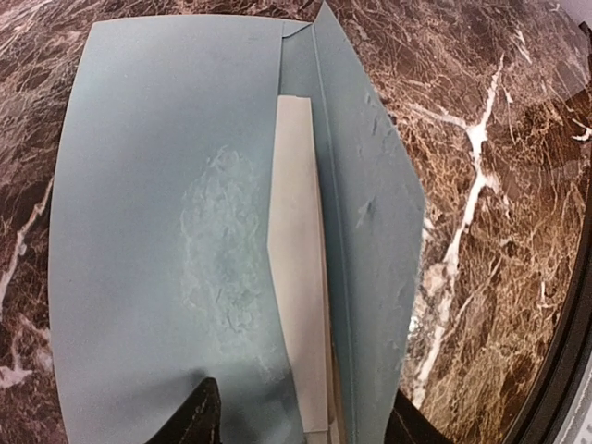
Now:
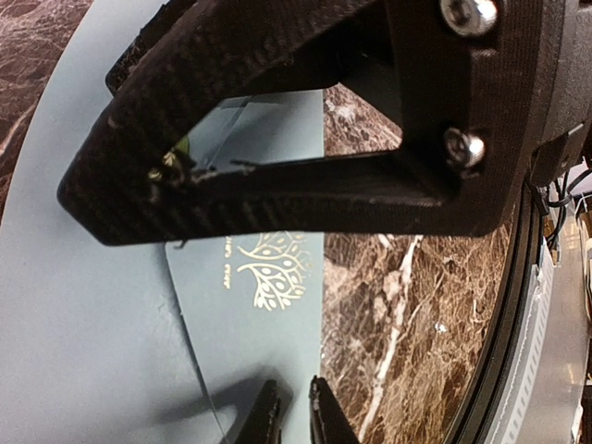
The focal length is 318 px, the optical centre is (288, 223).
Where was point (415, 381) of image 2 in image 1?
[466, 380]
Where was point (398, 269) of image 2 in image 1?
[441, 261]
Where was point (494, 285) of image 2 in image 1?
[568, 261]
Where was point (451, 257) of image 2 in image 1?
[511, 238]
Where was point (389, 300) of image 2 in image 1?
[431, 295]
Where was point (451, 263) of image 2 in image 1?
[511, 244]
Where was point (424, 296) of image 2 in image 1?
[475, 287]
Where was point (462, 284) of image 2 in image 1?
[525, 267]
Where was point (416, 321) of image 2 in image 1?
[466, 315]
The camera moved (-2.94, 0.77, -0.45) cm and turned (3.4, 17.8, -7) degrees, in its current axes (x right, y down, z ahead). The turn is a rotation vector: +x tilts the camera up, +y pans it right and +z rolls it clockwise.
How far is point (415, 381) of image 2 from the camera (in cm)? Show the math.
Same point in image 1: (466, 380)
Lens distortion: too large to triangulate
Depth ≈ 13.2 cm
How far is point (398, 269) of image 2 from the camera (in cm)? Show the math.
Same point in image 1: (441, 261)
Lens distortion: too large to triangulate
Depth ≈ 14.0 cm
